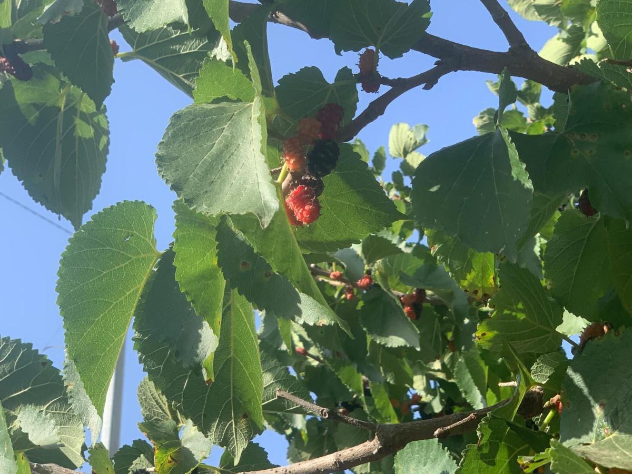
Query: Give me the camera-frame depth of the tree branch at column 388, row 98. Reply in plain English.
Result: The camera is separated from the tree branch at column 388, row 98 by 44.1 centimetres.
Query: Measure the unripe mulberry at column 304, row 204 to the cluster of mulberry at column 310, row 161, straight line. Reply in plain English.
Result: As the crow flies, the unripe mulberry at column 304, row 204 to the cluster of mulberry at column 310, row 161 is 2.5 centimetres.
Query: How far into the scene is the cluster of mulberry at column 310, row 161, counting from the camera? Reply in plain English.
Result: The cluster of mulberry at column 310, row 161 appears at a camera distance of 42.0 centimetres.
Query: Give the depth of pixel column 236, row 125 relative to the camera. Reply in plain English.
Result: The range from the camera to pixel column 236, row 125 is 38.6 centimetres.
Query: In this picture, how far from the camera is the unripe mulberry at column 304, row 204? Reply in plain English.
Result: The distance between the lens and the unripe mulberry at column 304, row 204 is 40.5 centimetres.
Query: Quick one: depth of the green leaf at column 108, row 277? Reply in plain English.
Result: The green leaf at column 108, row 277 appears at a camera distance of 47.4 centimetres.
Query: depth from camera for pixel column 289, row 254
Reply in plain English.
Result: Pixel column 289, row 254 appears at a camera distance of 37.8 centimetres.
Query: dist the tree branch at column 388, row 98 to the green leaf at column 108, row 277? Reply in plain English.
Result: As the crow flies, the tree branch at column 388, row 98 to the green leaf at column 108, row 277 is 17.2 centimetres.
